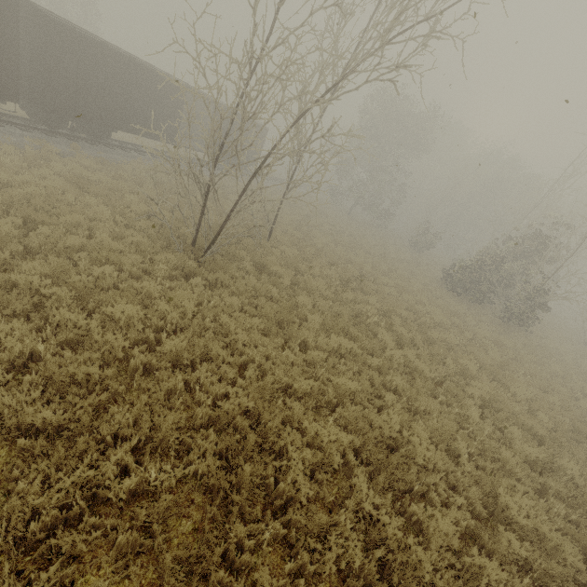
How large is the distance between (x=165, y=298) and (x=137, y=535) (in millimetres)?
5043

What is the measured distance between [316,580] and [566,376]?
15198 mm

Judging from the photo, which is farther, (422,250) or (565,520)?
(422,250)

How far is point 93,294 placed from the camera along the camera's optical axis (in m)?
6.28

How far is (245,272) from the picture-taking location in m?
10.3

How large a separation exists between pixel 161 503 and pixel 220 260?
23.3 feet

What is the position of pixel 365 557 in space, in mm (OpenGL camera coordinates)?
(1026, -3752, -4249)

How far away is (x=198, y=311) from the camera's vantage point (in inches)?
296

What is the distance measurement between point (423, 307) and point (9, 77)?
20.4 meters

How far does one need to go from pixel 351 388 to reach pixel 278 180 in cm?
3368

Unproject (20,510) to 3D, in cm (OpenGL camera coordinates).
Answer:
(-289, -229, -318)

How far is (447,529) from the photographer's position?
4.64 m

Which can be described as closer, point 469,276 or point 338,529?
point 338,529

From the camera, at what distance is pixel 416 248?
30.3 metres

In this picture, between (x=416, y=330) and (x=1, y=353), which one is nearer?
(x=1, y=353)

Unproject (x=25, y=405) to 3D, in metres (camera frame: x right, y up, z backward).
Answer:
(-3.37, -1.41, -3.77)

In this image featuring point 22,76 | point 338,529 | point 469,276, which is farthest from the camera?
point 469,276

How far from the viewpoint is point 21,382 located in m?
4.59

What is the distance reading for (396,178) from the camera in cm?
2972

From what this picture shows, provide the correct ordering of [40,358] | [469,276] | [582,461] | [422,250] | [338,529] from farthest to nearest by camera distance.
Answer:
1. [422,250]
2. [469,276]
3. [582,461]
4. [40,358]
5. [338,529]

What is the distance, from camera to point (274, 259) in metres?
12.3

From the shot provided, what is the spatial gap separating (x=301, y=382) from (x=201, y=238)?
760cm
